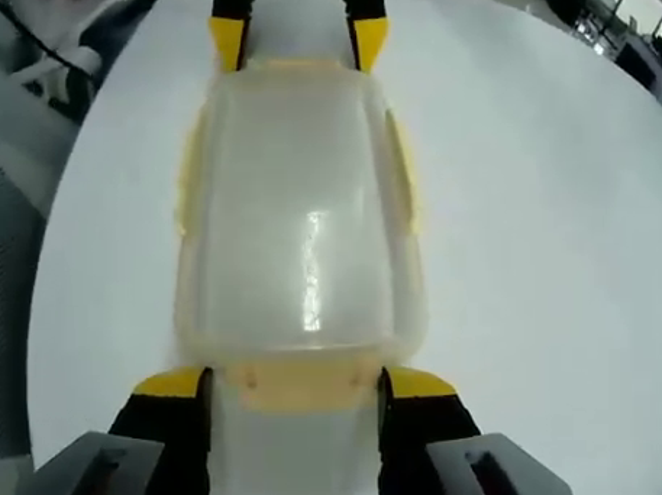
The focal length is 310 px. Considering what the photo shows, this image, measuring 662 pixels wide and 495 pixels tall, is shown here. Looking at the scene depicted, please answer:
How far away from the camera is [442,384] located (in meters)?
0.094

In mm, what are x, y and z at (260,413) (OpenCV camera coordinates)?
(-29, 73, 118)

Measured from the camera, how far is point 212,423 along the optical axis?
4.49 inches

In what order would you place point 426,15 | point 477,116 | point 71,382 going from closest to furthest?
point 71,382, point 477,116, point 426,15

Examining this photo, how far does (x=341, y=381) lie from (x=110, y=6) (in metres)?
0.662

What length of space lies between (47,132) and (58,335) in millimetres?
171

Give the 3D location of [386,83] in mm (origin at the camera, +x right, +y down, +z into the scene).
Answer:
(42, -114, 192)

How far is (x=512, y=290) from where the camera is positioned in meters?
0.152

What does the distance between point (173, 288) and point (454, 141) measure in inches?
7.36

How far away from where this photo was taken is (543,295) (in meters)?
0.154

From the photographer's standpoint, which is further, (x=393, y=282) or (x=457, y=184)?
(x=457, y=184)

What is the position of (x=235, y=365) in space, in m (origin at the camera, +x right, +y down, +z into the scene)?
(-0.037, 0.048, 0.112)

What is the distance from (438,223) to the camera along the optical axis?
16.0cm

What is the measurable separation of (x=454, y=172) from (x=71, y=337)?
9.36 inches

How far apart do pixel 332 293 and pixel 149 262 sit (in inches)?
3.59

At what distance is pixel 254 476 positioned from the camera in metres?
0.108

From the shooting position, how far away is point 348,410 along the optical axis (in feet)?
0.398

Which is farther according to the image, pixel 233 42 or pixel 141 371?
pixel 233 42

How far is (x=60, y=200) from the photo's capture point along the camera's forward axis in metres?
0.137

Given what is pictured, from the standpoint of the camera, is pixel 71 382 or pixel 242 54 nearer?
pixel 71 382

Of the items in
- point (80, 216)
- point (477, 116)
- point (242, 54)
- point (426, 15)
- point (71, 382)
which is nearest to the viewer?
point (71, 382)

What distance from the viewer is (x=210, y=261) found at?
130 millimetres

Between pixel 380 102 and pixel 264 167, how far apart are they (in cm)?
8.9
